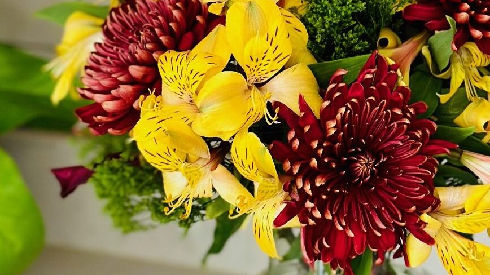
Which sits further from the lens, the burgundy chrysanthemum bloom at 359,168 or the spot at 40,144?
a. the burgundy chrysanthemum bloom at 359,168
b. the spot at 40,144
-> b
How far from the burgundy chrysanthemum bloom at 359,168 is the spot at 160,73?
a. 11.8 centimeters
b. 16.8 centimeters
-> a
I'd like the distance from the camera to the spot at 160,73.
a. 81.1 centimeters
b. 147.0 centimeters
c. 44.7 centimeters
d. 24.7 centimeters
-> a
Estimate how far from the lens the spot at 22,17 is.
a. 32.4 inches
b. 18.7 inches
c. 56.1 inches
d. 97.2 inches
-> c
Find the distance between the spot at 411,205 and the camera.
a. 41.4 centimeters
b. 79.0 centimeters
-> b
